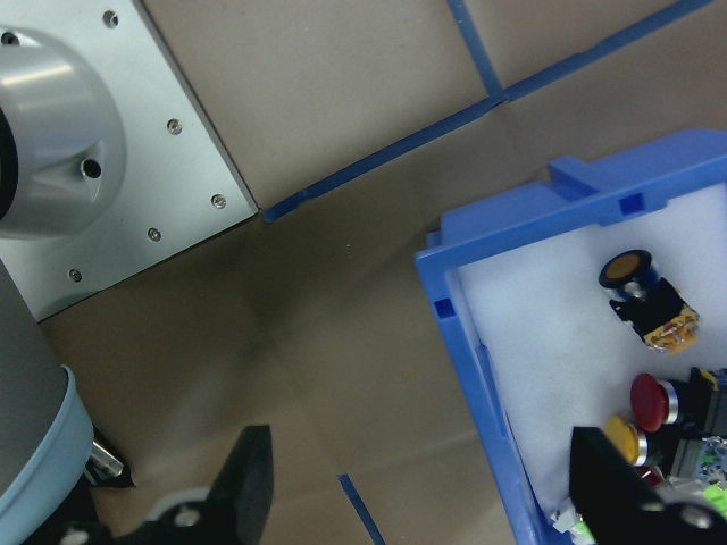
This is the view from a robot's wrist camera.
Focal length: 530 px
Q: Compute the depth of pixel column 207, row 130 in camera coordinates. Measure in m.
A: 0.379 m or so.
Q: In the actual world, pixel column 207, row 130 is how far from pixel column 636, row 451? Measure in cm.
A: Best guess: 37.5 cm.
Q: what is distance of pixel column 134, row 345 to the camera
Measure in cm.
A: Somewhere near 44.7 cm.
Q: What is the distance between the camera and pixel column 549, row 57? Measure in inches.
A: Roughly 13.6 in from the viewpoint.
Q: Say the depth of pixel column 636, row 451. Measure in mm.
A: It's about 359 mm away.
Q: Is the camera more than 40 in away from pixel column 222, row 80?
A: No
